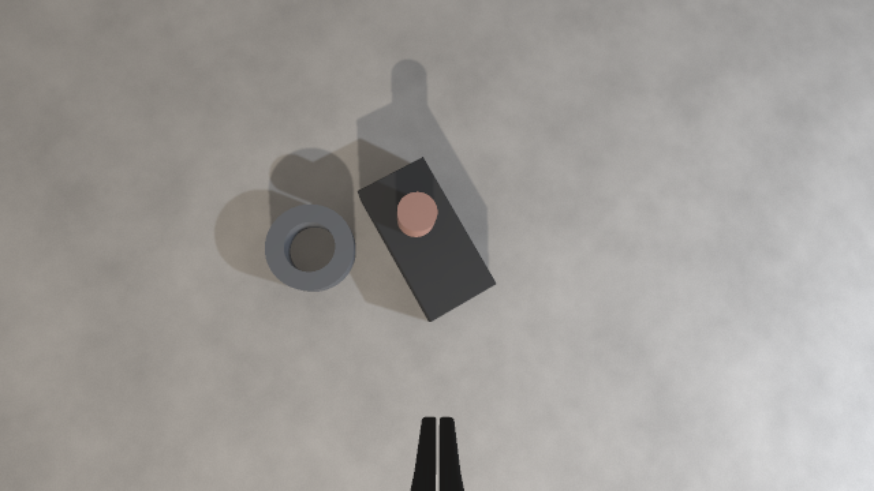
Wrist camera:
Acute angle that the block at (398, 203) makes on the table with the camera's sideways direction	60°
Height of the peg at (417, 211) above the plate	2.1 centimeters
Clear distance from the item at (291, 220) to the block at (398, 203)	1.6 centimeters
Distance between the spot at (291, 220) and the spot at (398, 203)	6.8 centimeters
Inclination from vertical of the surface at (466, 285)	90°
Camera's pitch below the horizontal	80°
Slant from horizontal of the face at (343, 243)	0°
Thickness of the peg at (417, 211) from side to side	2.4 centimeters
